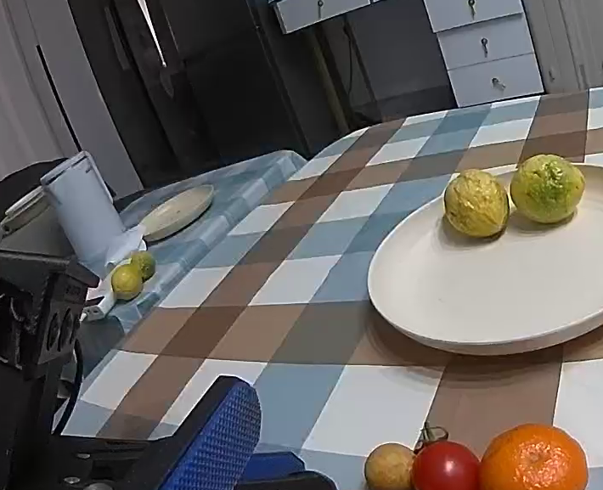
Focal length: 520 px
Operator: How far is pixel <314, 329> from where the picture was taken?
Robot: 368mm
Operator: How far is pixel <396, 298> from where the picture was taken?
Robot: 330mm
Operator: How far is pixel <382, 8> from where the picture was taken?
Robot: 2252mm
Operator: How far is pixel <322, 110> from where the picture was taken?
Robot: 2392mm
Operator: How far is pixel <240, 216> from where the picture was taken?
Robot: 1029mm
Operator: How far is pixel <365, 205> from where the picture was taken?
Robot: 518mm
